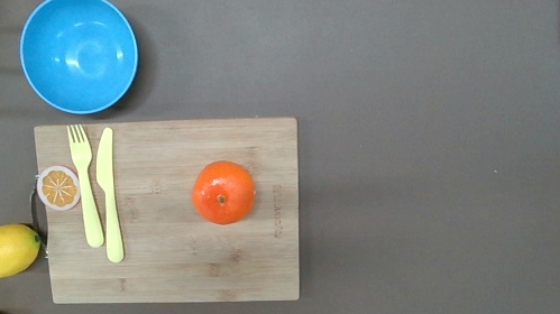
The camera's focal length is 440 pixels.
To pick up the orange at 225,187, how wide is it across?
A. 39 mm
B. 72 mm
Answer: B. 72 mm
